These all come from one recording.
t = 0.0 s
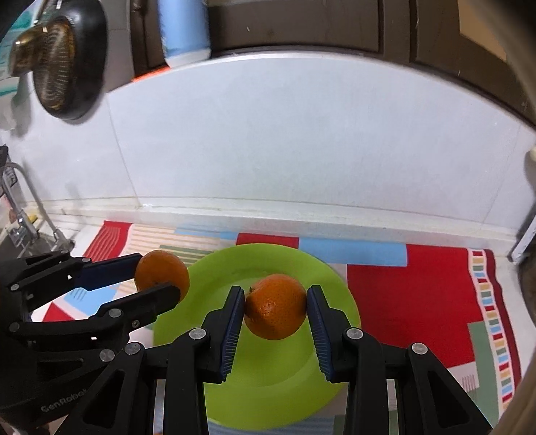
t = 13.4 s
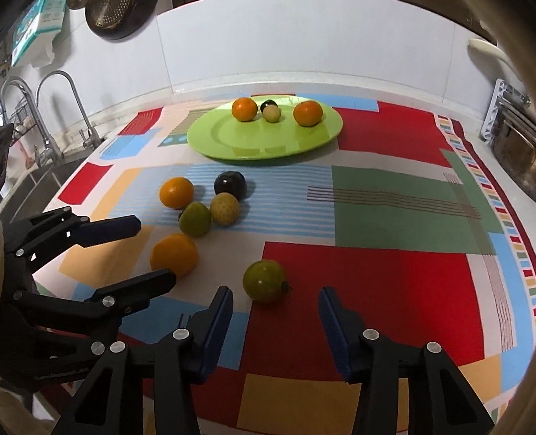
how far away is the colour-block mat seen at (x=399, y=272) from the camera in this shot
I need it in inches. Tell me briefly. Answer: Looks like 5.7 inches.
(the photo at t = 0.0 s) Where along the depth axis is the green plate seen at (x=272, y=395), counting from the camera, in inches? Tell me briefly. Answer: Approximately 6.1 inches.
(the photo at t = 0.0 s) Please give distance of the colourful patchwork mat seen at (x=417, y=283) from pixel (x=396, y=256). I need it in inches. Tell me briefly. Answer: Roughly 2.0 inches in a straight line.
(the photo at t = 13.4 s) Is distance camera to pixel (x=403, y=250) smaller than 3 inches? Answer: no
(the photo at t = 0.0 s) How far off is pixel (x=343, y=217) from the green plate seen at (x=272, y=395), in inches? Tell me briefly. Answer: Best guess: 9.0 inches.
